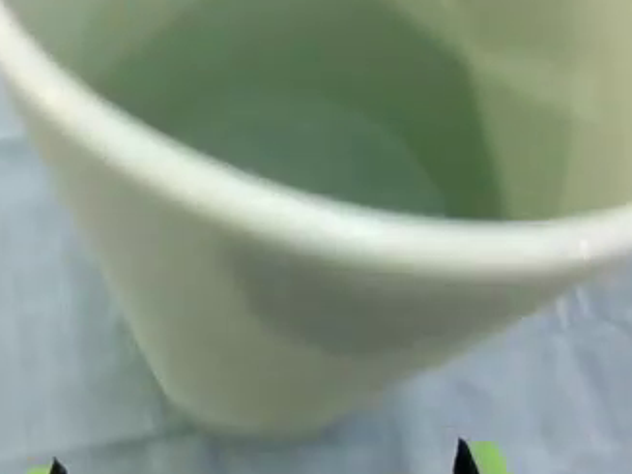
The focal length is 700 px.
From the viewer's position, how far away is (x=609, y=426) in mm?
213

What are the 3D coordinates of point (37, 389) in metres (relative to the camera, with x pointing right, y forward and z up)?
(-0.079, 0.186, -0.044)

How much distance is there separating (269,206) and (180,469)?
5.89 inches

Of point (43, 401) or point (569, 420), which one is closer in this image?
point (43, 401)

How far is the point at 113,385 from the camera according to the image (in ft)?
0.625

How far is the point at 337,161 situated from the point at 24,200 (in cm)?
10.1

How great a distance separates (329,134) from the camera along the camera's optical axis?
22.2cm

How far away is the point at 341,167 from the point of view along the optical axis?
0.725 feet

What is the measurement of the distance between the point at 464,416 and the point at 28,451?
0.129 meters

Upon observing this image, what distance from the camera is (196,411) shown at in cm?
18.6

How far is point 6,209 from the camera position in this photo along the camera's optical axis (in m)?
0.208

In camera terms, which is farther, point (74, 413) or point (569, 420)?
point (569, 420)

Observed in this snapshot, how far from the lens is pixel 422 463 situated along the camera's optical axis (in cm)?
19.9

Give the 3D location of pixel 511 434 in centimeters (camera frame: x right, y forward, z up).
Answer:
(6.2, 20.7, -6.1)

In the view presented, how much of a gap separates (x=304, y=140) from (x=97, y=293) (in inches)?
3.17

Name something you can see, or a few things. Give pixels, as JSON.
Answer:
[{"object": "cup", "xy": [364, 130]}]

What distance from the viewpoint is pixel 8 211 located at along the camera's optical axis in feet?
0.682
